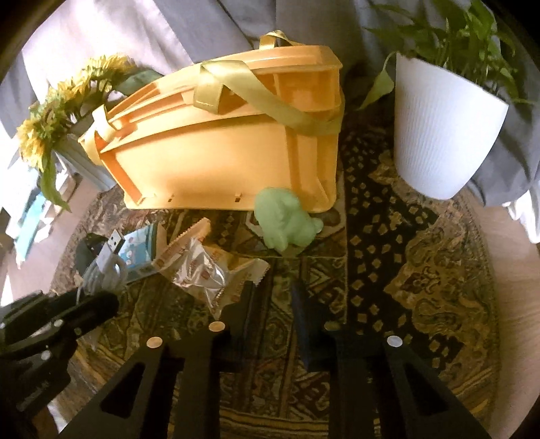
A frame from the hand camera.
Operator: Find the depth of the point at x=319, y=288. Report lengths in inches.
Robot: 6.6
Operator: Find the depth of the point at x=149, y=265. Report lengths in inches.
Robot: 7.1
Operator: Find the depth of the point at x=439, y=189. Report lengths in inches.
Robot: 7.4
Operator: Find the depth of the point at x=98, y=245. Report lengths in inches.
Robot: 6.9
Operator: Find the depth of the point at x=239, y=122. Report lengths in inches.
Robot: 5.6
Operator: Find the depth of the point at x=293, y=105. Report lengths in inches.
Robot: 4.4
